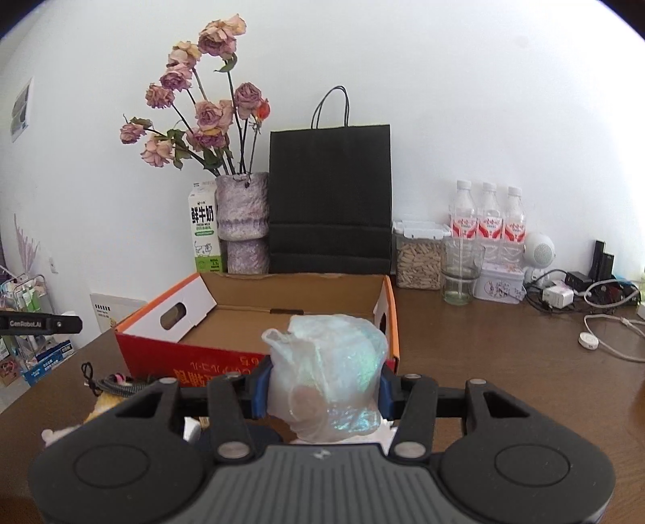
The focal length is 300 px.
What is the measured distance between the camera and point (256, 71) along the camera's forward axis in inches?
23.39

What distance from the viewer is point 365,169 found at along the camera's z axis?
53.2cm

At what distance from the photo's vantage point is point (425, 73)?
51.2 cm

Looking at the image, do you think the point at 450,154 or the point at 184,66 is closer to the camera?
the point at 184,66

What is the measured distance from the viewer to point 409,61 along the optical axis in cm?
50.9

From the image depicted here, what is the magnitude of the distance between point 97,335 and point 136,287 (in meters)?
0.513

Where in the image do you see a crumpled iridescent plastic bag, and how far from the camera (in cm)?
[329, 373], 10.9 cm

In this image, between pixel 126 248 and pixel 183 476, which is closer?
pixel 183 476

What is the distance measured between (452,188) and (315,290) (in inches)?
15.92

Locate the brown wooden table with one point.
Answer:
[504, 363]

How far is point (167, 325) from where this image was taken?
412mm

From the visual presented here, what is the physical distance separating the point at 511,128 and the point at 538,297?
1.259ft

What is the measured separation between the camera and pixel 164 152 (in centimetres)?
51.6

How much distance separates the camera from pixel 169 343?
28.7 centimetres

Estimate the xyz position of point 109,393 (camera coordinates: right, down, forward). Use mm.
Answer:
(-209, 100, 226)

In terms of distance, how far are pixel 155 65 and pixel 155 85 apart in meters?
0.360

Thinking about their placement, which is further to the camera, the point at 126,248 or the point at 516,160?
the point at 126,248

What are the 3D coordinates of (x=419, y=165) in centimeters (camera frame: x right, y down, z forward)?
(21.3, -27.7, 60.0)

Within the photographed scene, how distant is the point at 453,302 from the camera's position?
525 millimetres
